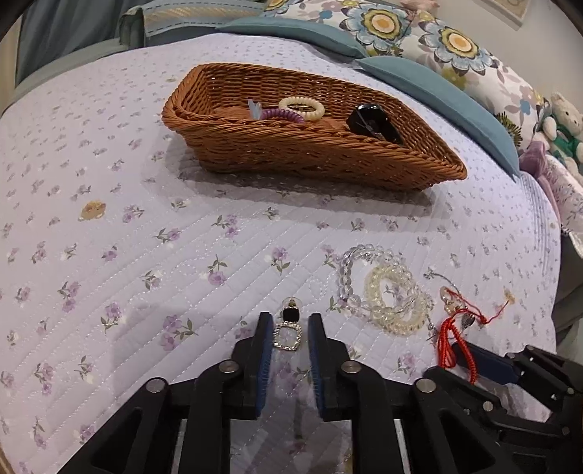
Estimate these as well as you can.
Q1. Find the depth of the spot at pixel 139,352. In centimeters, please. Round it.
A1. about 9 cm

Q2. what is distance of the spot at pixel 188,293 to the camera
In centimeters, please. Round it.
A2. about 12 cm

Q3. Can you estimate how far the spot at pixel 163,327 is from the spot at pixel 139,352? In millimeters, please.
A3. about 19 mm

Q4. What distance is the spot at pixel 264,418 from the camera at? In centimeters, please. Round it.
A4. about 9 cm

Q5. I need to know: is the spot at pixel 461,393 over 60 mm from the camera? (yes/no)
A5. yes

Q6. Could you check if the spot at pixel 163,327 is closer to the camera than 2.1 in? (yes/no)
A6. no

